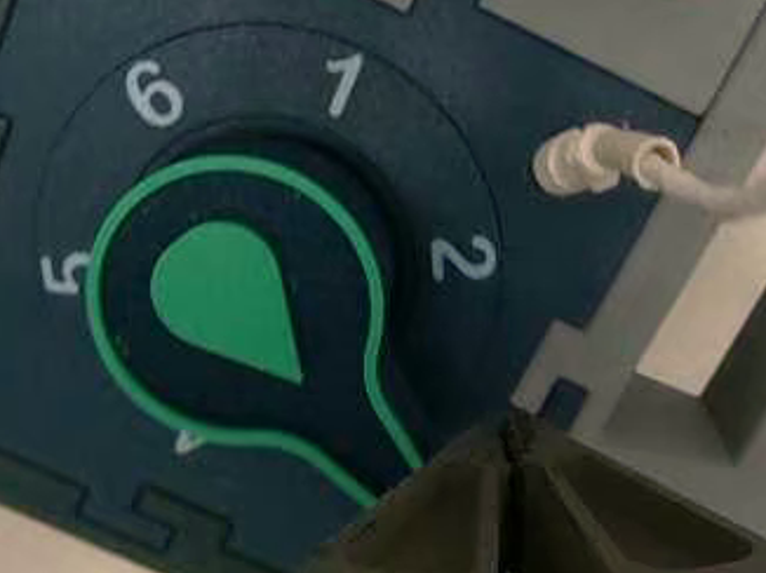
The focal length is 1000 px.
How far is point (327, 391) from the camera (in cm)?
14.1
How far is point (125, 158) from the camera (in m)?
0.15
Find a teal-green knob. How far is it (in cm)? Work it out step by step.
Pixel: (229, 297)
Opposite edges: (96, 354), (390, 312)
Apparent span = sqrt((390 - 96)^2 + (354 - 312)^2) = 297 px
True span: about 4.1 cm
Distance = focal length * true span / apparent span = 1000 * 4.1 / 297 = 13.8 cm
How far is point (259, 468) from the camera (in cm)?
16.6
